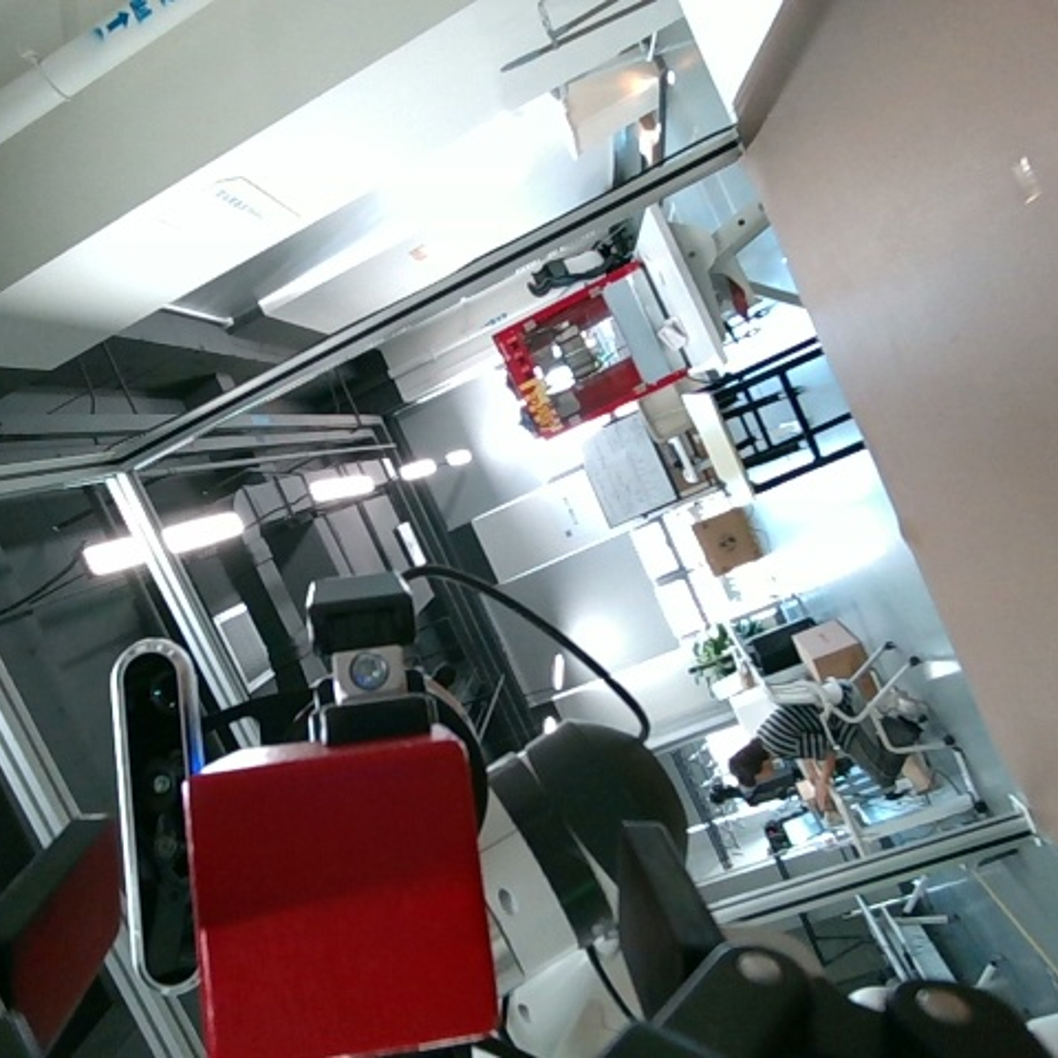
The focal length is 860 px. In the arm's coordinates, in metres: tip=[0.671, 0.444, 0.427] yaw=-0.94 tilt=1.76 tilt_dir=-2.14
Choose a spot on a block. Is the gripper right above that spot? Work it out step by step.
Block: pixel (340, 904)
Spot straight below the gripper: (376, 843)
Error right in the image ~ 0.015 m (measured in the arm's xy plane; from this camera angle, the point appears left of the landing spot)
Error up in the image ~ -0.003 m
Image right, in the arm's axes = (cos(yaw), sin(yaw)) = (cos(-0.94), sin(-0.94)) = (0.590, -0.808)
Image up, in the arm's axes = (-sin(yaw), cos(yaw)) = (0.808, 0.590)
Move = error right * image right + error up * image up = 0.015 * (0.590, -0.808) + (-0.003) * (0.808, 0.590) = (0.006, -0.014) m
Target = tip + move = (0.671, 0.444) + (0.006, -0.014) = (0.677, 0.430) m
Distance to move = sqrt(0.006**2 + (-0.014)**2) = 0.015 m
Lined up (within 0.02 m)? 0.015 < 0.02, so yes
